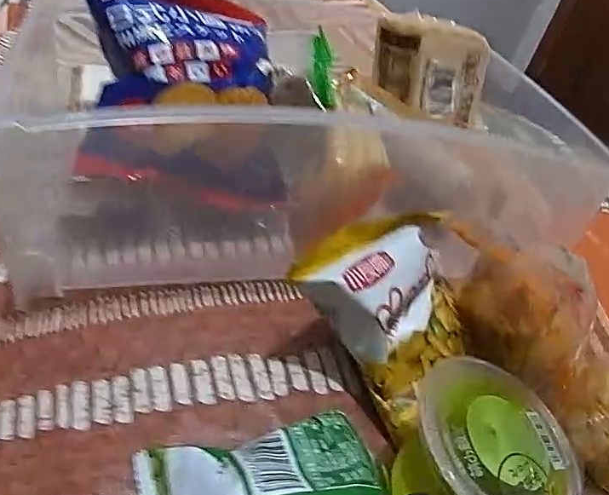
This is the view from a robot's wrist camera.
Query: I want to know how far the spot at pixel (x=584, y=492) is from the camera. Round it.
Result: It's 5 inches away.
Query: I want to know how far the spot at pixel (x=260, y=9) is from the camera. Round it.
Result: It's 11 inches away.
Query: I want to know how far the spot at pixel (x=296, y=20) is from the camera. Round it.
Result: It's 11 inches away.
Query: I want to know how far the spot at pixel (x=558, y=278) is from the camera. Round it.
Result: It's 6 inches away.
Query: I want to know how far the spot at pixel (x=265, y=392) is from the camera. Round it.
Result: It's 6 inches away.
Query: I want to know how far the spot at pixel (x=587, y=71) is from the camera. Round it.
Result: It's 75 inches away.
